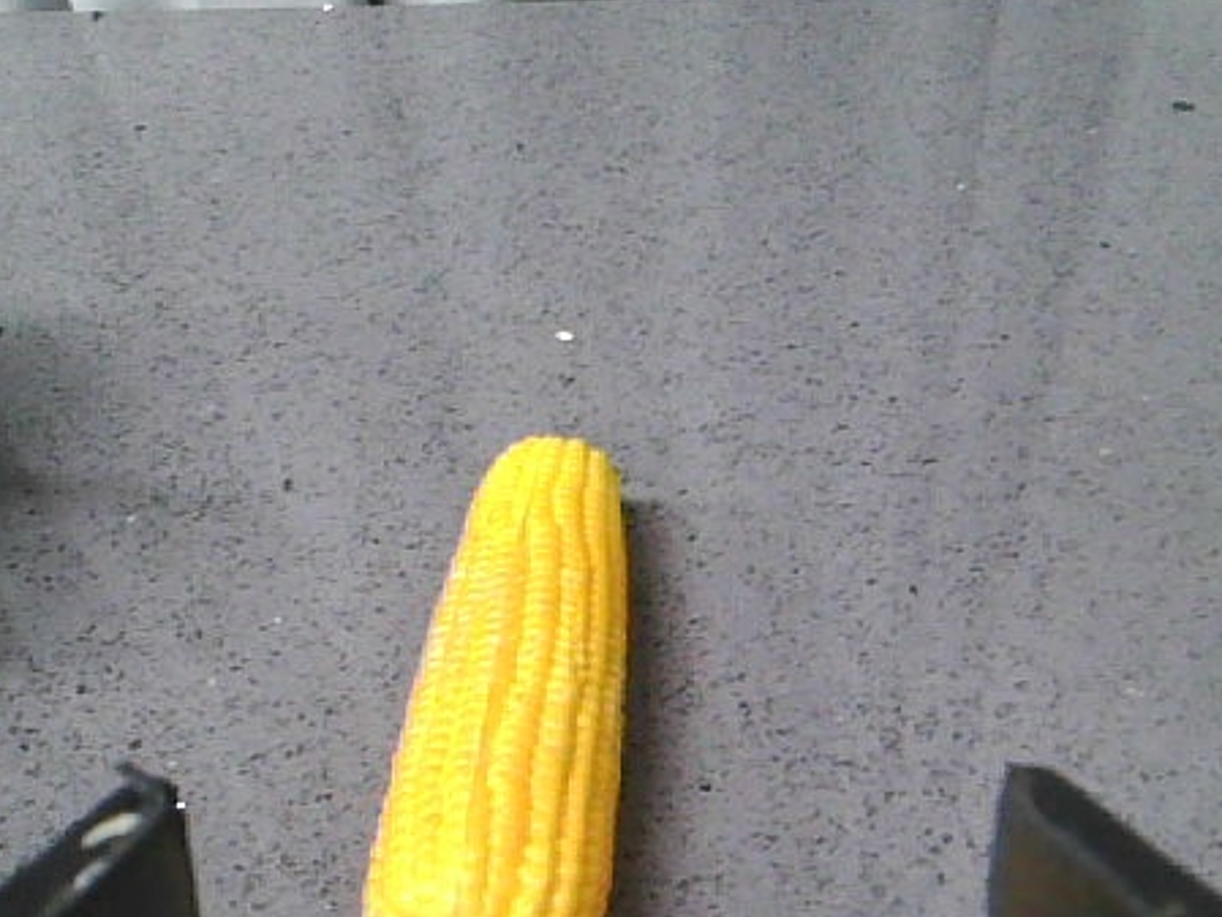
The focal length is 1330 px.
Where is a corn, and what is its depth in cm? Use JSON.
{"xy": [488, 877], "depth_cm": 26.7}
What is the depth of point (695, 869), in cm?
31.6
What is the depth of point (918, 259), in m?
0.478
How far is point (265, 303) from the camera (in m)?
0.489
